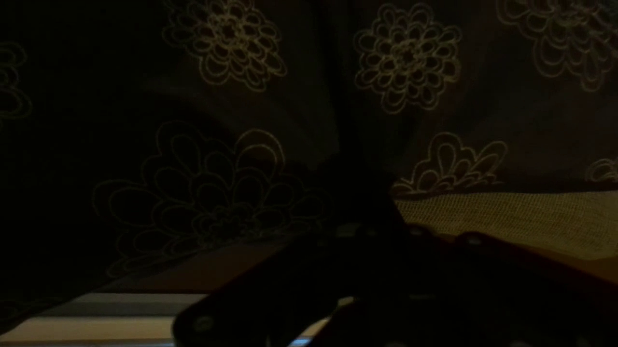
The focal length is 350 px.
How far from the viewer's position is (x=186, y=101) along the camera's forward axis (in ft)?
0.486

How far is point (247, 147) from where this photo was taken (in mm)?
147

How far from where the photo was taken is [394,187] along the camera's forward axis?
5.82 inches

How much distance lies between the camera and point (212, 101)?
149 mm

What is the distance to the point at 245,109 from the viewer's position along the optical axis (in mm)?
149

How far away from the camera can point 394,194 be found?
0.485 ft
